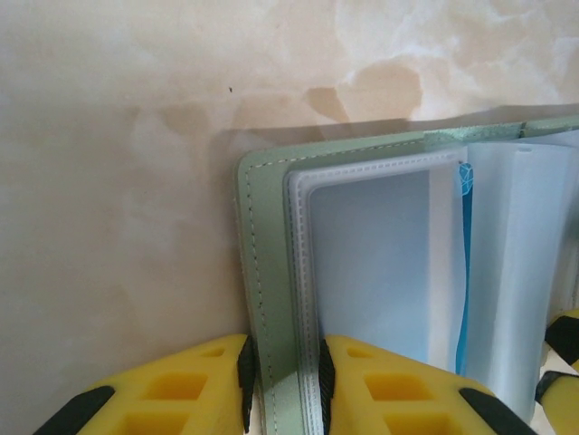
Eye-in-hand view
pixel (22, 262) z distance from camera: 6.9 centimeters
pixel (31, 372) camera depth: 7.2 centimeters
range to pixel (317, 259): 9.2 centimeters
